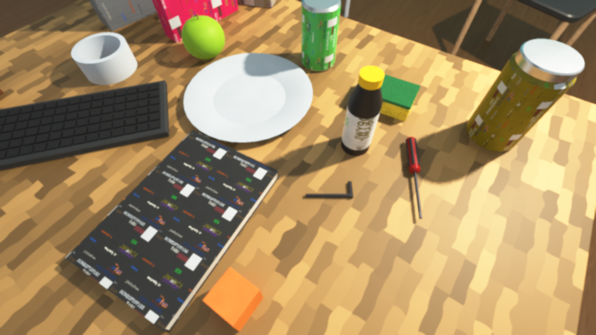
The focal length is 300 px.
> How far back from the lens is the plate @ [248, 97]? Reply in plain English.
54.2 centimetres from the camera.
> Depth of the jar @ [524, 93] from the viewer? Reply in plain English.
About 38.3 centimetres.
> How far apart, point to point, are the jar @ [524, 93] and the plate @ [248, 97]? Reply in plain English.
They're about 40.9 centimetres apart.
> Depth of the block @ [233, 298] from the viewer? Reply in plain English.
Maybe 31.7 centimetres.
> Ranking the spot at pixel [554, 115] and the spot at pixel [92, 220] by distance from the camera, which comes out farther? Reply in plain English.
That's the spot at pixel [554, 115].
